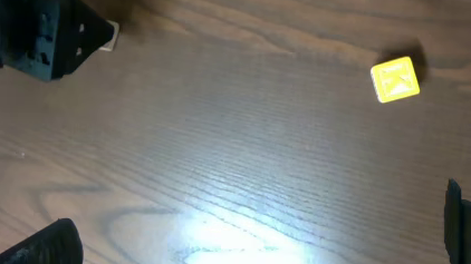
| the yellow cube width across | 32 mm |
